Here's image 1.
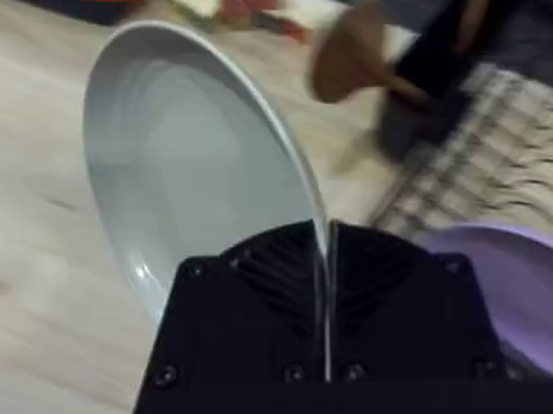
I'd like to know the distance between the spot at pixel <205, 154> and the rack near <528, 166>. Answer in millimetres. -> About 413 millimeters
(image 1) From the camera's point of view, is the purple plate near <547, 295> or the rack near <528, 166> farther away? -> The rack
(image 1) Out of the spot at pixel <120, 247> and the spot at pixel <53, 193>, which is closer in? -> The spot at pixel <120, 247>
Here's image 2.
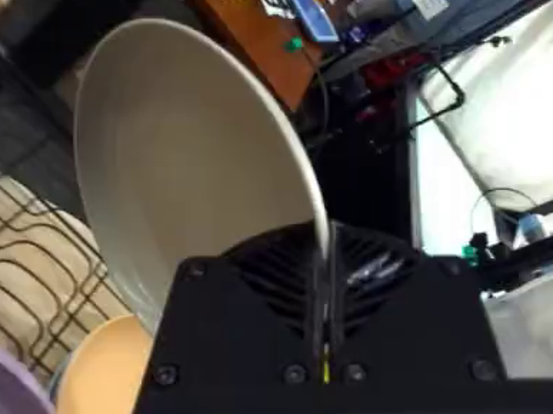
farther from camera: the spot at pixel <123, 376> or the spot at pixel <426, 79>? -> The spot at pixel <426, 79>
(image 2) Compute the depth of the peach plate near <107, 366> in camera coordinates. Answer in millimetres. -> About 497 millimeters
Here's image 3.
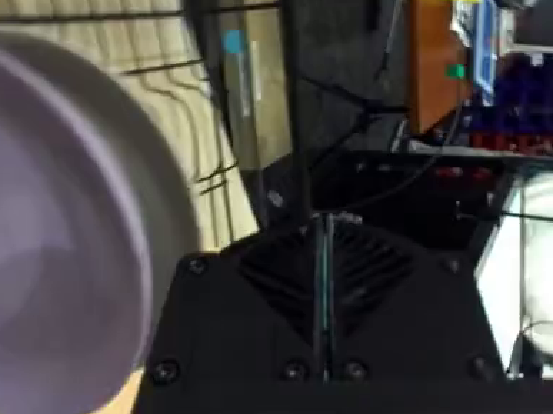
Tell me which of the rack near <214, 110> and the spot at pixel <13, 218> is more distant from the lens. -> The rack near <214, 110>
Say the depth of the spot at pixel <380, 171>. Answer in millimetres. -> About 3346 millimeters
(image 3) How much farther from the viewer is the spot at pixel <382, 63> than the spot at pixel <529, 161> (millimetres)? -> About 1516 millimeters
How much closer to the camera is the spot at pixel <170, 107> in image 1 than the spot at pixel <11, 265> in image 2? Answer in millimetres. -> 307 millimeters
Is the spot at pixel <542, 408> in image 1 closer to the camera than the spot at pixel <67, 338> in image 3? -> Yes
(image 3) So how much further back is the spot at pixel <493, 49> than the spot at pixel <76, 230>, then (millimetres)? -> About 2056 millimeters
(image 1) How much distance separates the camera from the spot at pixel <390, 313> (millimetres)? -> About 133 millimeters
